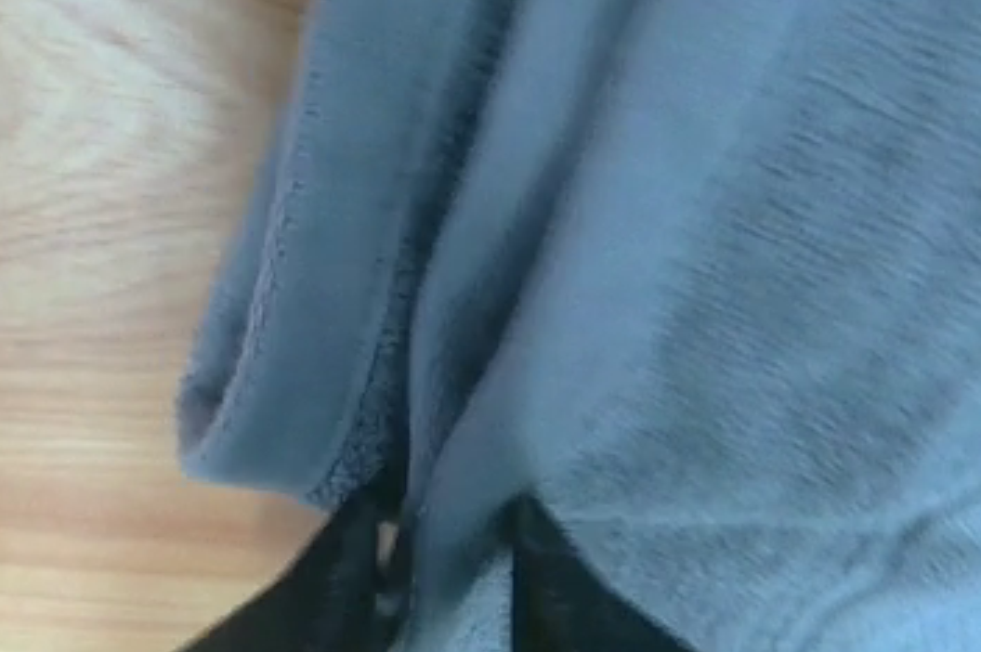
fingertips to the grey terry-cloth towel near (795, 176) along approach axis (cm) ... 3
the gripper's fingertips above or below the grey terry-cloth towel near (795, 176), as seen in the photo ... below
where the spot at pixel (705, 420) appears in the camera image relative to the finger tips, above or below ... above
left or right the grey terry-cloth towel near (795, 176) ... right
